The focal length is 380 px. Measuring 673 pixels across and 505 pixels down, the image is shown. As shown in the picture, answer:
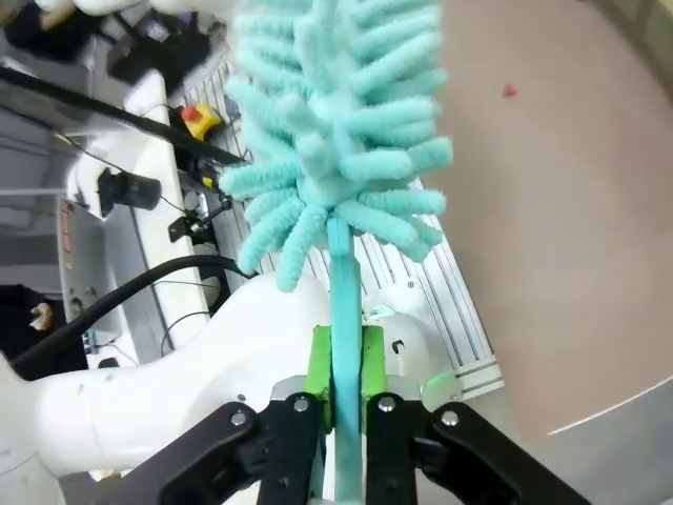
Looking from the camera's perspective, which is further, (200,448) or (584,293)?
(584,293)

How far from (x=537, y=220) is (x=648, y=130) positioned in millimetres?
223

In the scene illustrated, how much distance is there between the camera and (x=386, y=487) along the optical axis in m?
0.074

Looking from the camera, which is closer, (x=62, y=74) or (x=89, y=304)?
(x=89, y=304)

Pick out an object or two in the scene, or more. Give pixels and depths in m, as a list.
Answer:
- big fluffy teal duster [337, 138]: 0.101 m

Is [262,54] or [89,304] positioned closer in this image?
[262,54]

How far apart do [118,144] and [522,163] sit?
977 millimetres

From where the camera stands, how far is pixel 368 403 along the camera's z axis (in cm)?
10.6

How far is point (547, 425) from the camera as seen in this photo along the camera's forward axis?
1.383ft

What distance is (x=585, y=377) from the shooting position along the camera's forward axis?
40.6 centimetres

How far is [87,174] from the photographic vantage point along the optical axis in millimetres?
1046

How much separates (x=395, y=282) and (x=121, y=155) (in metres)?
0.783

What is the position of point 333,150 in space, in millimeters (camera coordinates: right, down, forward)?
(-1, -30, 101)

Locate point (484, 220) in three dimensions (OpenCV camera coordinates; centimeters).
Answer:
(20.0, -5.4, 48.7)

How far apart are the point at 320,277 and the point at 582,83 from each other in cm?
58.0

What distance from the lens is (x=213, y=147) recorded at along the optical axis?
0.603 m

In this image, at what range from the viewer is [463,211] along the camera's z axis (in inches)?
19.73

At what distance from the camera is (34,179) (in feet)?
8.320
